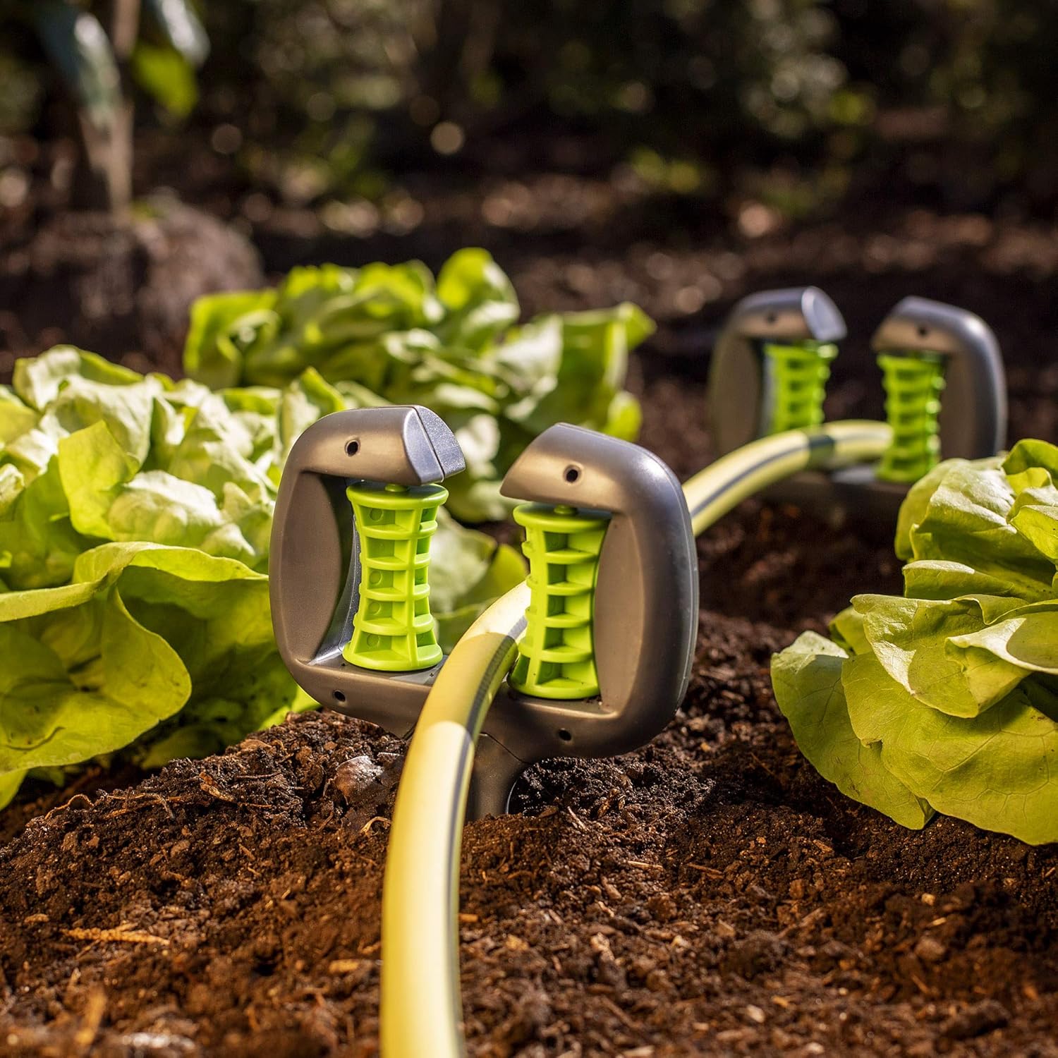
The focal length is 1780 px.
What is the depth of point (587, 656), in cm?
48.5
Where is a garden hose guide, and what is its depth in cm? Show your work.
Position in the image: (568, 619)
Edge pixels: (273, 530), (692, 641)
Size in pixels = √((692 - 273)² + (641 - 530)²) = 433 px
Physical size ≈ 11.7 cm
Distance from the camera = focal length · physical size / size in pixels = 1780 · 11.7 / 433 = 48.1 cm
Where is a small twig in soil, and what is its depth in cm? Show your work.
Position in the image: (114, 935)
Edge pixels: (63, 931), (168, 941)
Size in pixels = √((168 - 63)² + (941 - 931)²) = 105 px
Physical size ≈ 2.8 cm
Distance from the camera = focal length · physical size / size in pixels = 1780 · 2.8 / 105 = 47.5 cm
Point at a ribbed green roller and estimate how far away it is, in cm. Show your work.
Position in the image: (558, 601)
Edge pixels: (556, 698), (561, 506)
Size in pixels = √((561 - 556)² + (698 - 506)²) = 192 px
Physical size ≈ 5.2 cm
Distance from the camera = focal length · physical size / size in pixels = 1780 · 5.2 / 192 = 48.2 cm
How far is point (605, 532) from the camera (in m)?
0.471
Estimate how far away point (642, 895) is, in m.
0.483
